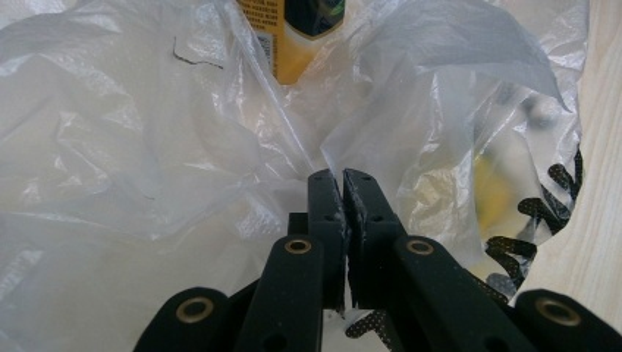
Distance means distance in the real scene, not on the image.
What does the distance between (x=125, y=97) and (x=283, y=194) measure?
0.089 metres

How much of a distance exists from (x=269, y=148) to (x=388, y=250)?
9.2 centimetres

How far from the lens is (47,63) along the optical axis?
144 mm

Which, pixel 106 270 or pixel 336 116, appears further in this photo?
pixel 336 116

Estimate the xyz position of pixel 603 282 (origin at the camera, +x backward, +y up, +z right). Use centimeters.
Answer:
(-15.6, -5.2, 14.4)

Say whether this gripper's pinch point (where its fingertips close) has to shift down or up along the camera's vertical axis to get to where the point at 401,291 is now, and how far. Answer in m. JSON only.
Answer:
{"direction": "down", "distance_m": 0.017}

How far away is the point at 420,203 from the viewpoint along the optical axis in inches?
4.79

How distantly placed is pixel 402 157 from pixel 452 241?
0.038 metres

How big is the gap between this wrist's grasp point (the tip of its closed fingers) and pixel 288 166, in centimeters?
4.5

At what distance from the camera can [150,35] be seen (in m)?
0.163

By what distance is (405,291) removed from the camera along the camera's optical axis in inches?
2.59

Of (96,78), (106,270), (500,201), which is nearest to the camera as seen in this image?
(500,201)

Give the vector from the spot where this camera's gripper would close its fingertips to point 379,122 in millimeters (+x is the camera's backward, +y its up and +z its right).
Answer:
(-28, 31, 21)

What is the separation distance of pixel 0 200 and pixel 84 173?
2.9cm

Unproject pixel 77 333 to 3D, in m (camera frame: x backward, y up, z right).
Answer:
(-0.119, -0.059, -0.088)

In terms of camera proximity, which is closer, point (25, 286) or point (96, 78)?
point (25, 286)

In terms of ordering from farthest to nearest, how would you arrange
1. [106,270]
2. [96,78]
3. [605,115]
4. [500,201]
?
[605,115]
[96,78]
[106,270]
[500,201]

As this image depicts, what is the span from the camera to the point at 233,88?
159mm

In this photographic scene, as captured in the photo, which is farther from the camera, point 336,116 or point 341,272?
point 336,116

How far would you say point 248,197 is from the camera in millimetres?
144

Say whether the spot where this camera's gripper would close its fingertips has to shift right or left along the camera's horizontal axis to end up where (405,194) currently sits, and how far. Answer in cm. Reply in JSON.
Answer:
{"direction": "right", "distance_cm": 2.8}

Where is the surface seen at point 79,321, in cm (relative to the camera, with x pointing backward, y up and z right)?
(-12.0, -5.6, -8.8)

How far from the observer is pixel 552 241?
0.518 ft

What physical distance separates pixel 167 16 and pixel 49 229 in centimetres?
11.6

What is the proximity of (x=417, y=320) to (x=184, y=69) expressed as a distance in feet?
0.498

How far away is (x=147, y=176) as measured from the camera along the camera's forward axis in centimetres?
14.3

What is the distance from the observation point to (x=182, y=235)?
0.453 feet
